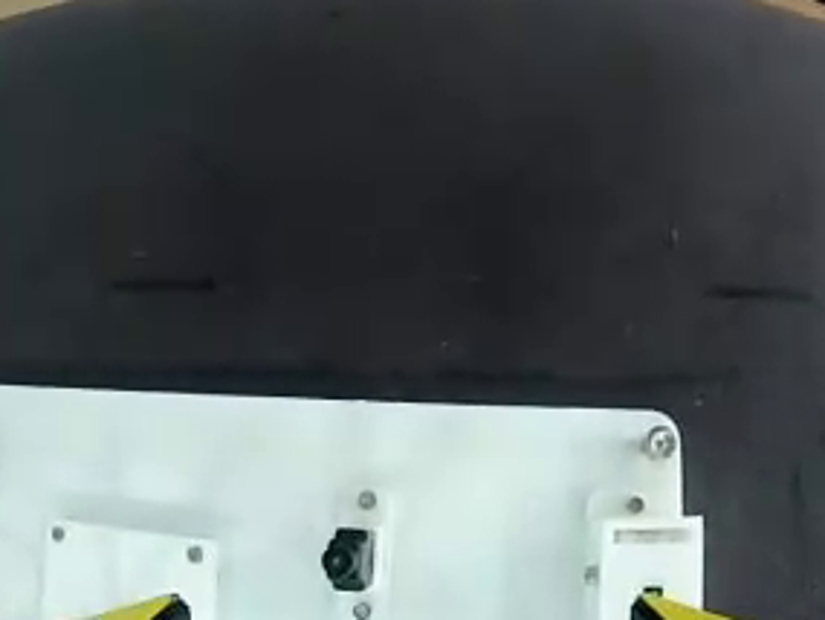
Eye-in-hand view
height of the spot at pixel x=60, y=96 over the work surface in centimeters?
Roughly 0.0 cm.
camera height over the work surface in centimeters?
Roughly 18.4 cm.
